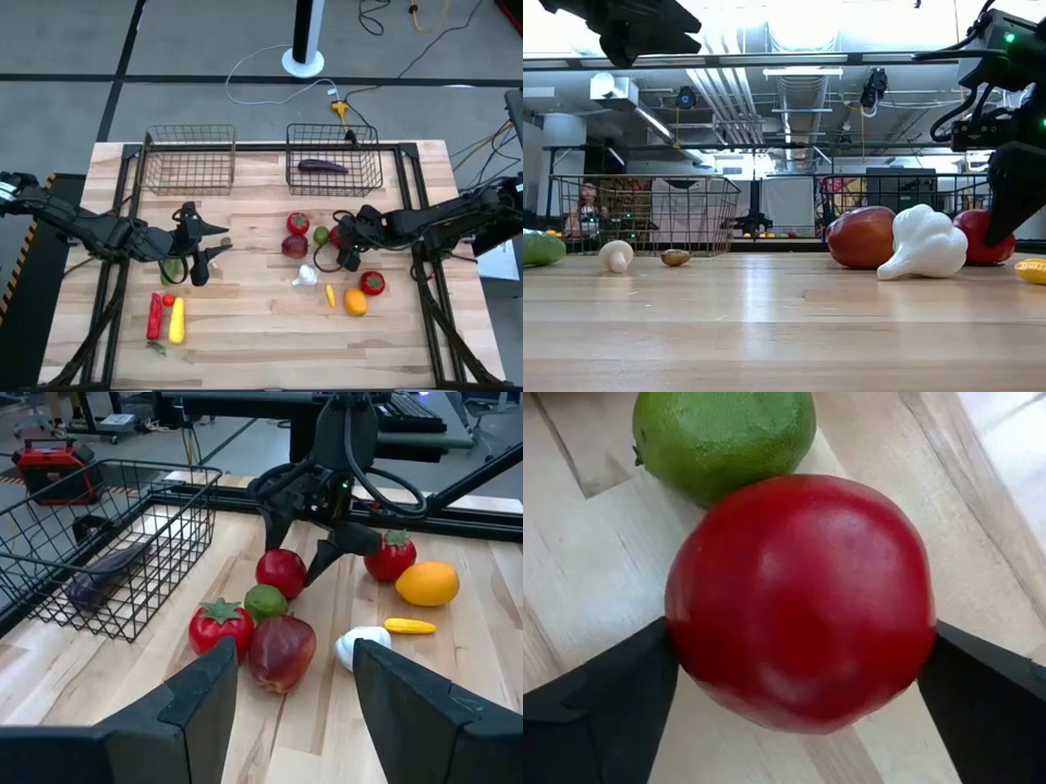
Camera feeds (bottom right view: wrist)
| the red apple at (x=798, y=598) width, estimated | 63 mm |
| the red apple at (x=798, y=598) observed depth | 77 mm |
